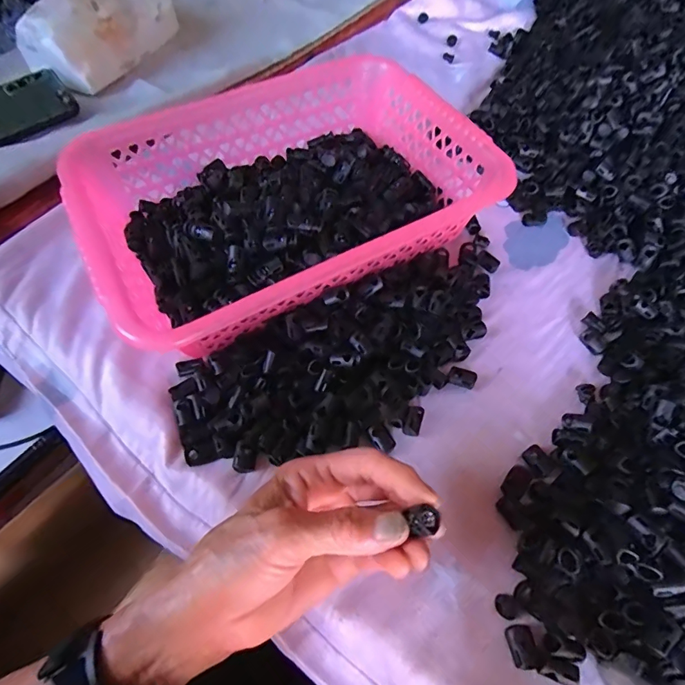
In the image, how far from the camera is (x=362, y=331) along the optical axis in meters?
0.32

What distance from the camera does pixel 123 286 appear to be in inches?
11.69

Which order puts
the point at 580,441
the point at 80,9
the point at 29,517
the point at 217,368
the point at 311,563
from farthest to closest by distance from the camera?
the point at 29,517, the point at 80,9, the point at 217,368, the point at 580,441, the point at 311,563

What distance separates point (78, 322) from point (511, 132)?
1.444 feet

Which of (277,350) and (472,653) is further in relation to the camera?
(277,350)

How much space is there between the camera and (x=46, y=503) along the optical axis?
59.7 cm

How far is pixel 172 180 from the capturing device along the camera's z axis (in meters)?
0.40

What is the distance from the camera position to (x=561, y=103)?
43.3 cm

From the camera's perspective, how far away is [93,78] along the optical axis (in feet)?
1.60

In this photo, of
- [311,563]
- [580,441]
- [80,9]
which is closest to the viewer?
[311,563]

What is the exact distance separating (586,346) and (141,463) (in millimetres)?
340

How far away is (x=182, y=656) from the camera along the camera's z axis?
0.708 ft

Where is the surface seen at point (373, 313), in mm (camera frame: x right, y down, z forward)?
(22, -21, 324)

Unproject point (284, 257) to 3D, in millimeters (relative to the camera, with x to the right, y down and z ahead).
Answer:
(-43, -62, 326)

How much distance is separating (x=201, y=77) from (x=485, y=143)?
0.35m

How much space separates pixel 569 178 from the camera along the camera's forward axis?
16.49 inches

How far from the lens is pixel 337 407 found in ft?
0.97

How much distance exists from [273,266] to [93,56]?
14.51 inches

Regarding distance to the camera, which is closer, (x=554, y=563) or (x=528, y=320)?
(x=554, y=563)

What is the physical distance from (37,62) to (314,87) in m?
0.33

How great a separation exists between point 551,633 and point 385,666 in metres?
0.09

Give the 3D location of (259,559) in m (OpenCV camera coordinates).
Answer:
(-0.038, 0.098, 0.202)

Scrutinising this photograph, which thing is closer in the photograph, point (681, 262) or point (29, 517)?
point (681, 262)
